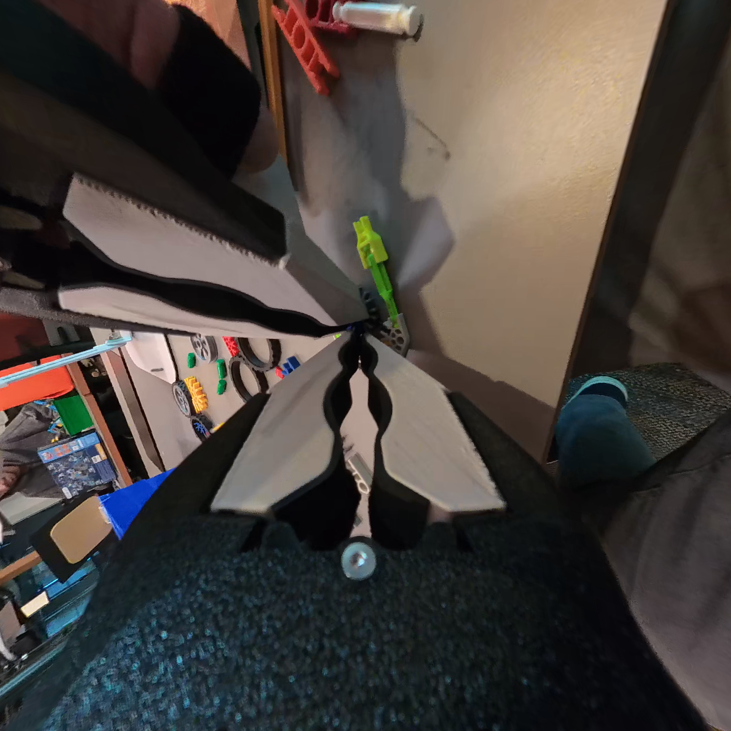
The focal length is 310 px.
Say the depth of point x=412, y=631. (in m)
0.044 meters, roughly.
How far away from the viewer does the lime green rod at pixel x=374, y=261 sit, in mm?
Around 129 millimeters.
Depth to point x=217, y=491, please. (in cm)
About 6.7 centimeters from the camera.
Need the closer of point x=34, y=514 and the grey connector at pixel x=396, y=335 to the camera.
That would be the grey connector at pixel x=396, y=335.
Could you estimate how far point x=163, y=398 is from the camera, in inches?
Roughly 16.7 inches.
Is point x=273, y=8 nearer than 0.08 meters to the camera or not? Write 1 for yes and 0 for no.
0
